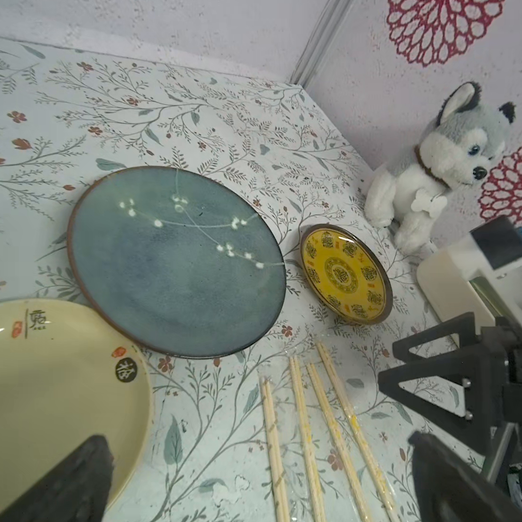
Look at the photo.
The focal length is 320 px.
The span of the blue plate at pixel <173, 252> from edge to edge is 20.2 cm.
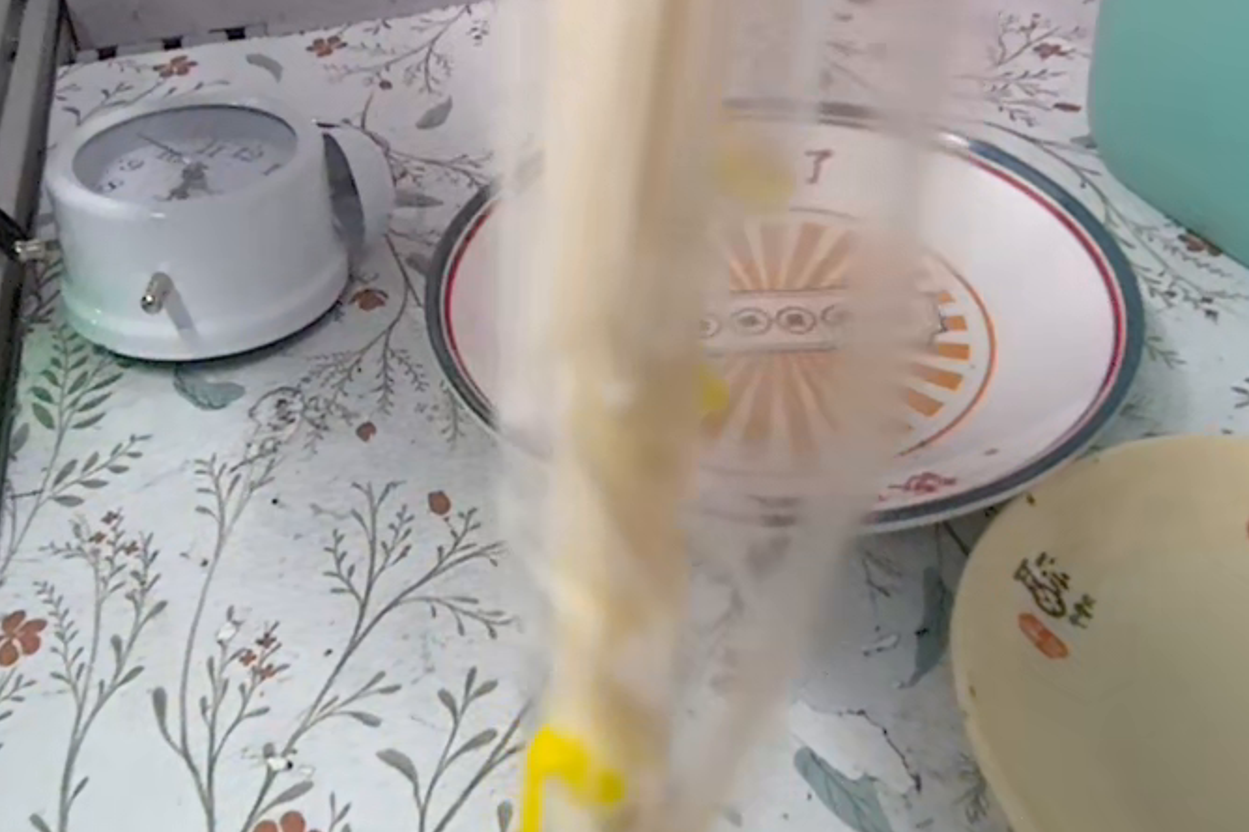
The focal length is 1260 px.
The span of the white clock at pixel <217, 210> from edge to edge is 9.9 cm.
